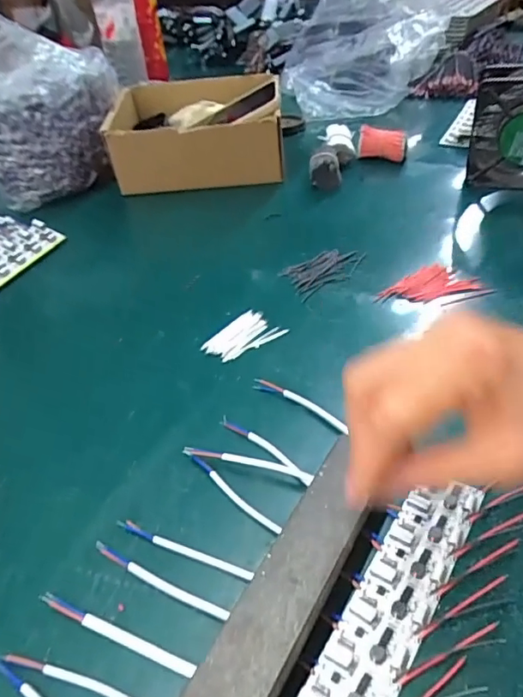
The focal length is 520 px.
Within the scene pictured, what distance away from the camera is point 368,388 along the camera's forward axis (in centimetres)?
22.8

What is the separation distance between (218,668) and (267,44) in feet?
3.777

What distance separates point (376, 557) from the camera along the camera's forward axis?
0.952 feet

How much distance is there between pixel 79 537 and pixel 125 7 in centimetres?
84.6

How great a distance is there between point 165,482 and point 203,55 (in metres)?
1.105

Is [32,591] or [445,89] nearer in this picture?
[32,591]

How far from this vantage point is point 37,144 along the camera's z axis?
637 mm

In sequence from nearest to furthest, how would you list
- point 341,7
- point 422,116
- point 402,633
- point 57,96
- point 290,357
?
1. point 402,633
2. point 290,357
3. point 57,96
4. point 422,116
5. point 341,7

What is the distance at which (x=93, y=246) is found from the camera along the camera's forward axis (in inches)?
27.02

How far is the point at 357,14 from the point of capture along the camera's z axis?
941 millimetres

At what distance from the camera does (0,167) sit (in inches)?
24.92

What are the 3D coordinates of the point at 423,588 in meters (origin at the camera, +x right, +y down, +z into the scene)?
(0.085, 0.126, 0.274)

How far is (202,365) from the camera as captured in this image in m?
0.431

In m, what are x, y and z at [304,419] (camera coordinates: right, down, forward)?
(0.031, 0.051, 0.376)

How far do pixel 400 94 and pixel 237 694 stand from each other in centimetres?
87.9

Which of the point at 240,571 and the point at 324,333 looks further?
the point at 324,333

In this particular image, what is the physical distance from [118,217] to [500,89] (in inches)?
18.52

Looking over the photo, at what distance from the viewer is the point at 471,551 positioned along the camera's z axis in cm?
28.7

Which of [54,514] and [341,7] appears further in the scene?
[341,7]

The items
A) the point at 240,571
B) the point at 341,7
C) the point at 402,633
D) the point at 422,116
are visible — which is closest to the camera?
the point at 402,633

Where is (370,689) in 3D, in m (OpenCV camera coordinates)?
(0.051, 0.158, 0.243)

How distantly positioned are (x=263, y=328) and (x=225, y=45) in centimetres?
91.9

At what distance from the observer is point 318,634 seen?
0.261 metres
